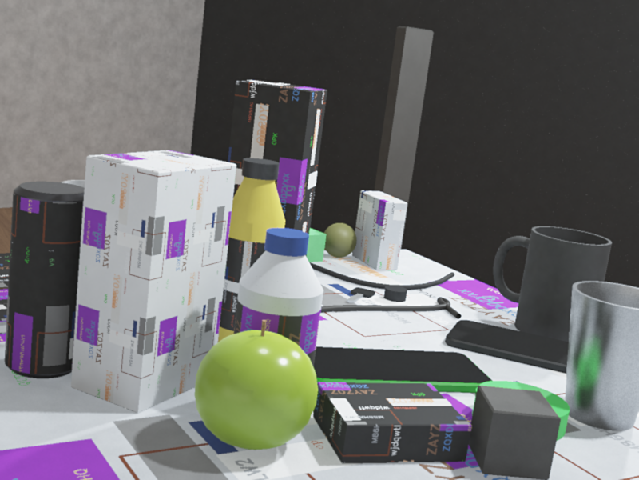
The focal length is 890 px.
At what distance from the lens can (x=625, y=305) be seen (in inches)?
27.81

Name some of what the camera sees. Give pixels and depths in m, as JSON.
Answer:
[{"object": "phone", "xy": [398, 368], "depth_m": 0.719}, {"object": "box", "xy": [379, 230], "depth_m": 1.061}]

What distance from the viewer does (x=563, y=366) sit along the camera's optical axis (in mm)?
782

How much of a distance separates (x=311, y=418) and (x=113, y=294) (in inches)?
6.40

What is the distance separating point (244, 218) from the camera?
71.8 cm

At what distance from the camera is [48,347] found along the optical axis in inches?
24.52

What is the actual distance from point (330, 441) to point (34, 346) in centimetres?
21.7

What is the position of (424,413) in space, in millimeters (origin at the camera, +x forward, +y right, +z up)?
(588, 70, -115)

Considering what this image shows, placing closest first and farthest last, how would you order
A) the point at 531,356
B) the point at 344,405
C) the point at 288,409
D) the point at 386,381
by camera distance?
the point at 288,409 < the point at 344,405 < the point at 386,381 < the point at 531,356

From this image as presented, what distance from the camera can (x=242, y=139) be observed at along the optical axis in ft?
2.838

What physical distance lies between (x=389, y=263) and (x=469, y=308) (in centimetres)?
14.8

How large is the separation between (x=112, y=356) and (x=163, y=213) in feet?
0.350

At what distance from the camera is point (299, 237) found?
608 millimetres

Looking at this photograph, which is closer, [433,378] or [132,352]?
[132,352]

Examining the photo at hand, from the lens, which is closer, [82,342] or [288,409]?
[288,409]

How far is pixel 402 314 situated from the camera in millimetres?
900

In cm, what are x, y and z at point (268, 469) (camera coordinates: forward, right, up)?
(54.1, -3.1, -14.0)

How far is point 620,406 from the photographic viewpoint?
0.662m
